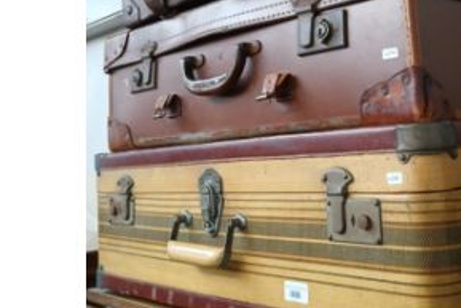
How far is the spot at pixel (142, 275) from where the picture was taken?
143.2 centimeters
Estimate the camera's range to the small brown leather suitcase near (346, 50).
113.3 centimeters
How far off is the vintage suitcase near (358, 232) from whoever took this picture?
107.7 centimeters
